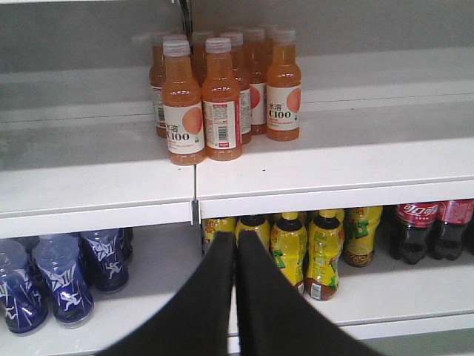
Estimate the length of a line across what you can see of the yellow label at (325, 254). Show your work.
True size ≈ 5.6 cm
Endpoints: (308, 252), (339, 256)
Size in pixels = √((339 − 308)² + (256 − 252)²) = 31 px
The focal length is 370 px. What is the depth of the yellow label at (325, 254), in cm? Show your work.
Distance = focal length × true size ÷ size in pixels = 370 × 5.6 ÷ 31 = 66.8 cm
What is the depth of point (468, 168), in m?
0.579
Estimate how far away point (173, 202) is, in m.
0.524
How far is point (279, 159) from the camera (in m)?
0.634
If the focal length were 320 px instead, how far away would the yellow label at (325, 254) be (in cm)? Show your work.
Distance = focal length × true size ÷ size in pixels = 320 × 5.6 ÷ 31 = 57.8 cm
